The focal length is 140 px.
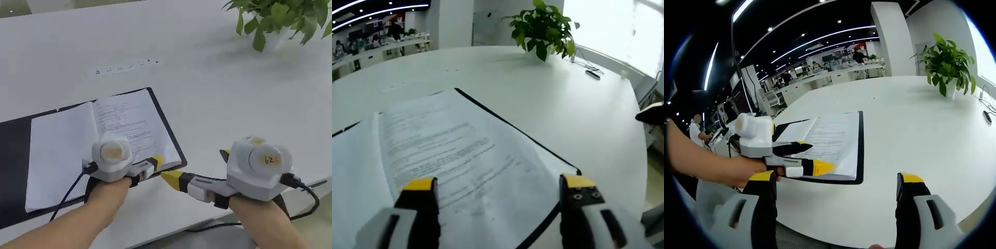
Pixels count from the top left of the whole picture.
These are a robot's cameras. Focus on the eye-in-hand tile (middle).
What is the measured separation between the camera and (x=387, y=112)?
0.21 metres

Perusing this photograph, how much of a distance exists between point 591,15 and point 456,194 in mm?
2540

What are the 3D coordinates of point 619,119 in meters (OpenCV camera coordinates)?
(0.341, -0.004, 0.289)

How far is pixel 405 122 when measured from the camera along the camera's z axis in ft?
0.65

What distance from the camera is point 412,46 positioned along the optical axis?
339.9 centimetres

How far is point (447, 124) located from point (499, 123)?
0.08m

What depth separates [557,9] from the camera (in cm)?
55.0

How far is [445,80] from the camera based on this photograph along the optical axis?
14.83 inches

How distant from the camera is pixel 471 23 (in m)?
2.34

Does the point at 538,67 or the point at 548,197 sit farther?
the point at 538,67

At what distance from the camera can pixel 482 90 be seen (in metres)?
0.34

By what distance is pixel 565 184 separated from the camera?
86mm

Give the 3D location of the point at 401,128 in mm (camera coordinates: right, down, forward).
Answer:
(-151, 10, 185)

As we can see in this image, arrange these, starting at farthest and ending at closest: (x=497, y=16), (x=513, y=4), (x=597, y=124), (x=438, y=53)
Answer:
(x=497, y=16), (x=513, y=4), (x=438, y=53), (x=597, y=124)

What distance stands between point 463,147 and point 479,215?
0.294ft

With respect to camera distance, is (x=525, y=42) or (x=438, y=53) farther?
(x=438, y=53)

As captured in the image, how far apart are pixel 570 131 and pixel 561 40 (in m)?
0.62
